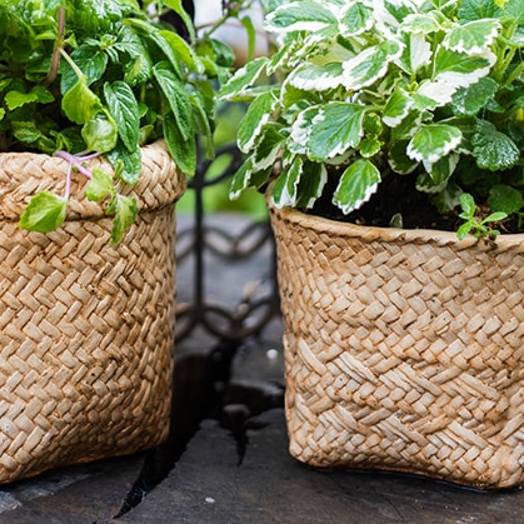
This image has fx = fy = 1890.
In this image, the depth of the green leafy plant @ x=8, y=3 is roughly 70 centimetres.
In this image, the depth of the black metal scrollwork stand @ x=224, y=256 is roughly 99 centimetres.
In this image, the depth of the spot at x=263, y=407 is roughly 84 centimetres.
In this image, the depth of the spot at x=359, y=21 is roughly 71 centimetres.
In this image, the depth of the spot at x=403, y=413 is roughly 73 centimetres.
In this image, the depth of the spot at x=21, y=477 is roughly 74 centimetres.
The actual distance between the black metal scrollwork stand @ x=224, y=256 and the green leafy plant @ x=8, y=3 is close to 32 centimetres.
A straight line from the spot at x=359, y=21 to the spot at x=21, y=477 would be 22 centimetres long.
